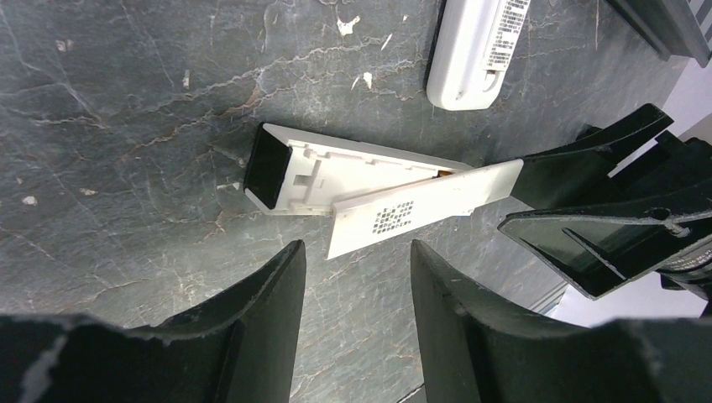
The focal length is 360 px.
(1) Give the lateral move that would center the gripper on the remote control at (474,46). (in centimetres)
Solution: Right 5.3 cm
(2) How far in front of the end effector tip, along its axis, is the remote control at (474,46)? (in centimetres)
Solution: 7.7 cm
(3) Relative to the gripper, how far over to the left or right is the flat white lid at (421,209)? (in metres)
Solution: Right 0.033 m
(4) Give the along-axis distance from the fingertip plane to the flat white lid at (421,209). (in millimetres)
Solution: 36 mm
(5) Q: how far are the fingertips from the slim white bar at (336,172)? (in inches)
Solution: 1.3 in
